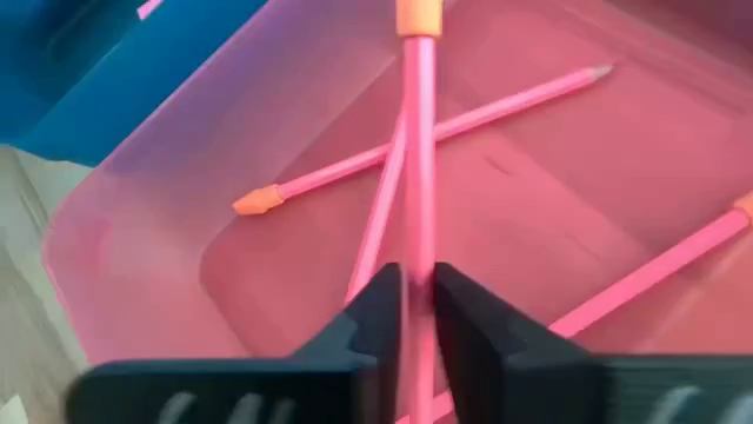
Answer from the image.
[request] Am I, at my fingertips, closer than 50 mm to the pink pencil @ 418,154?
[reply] yes
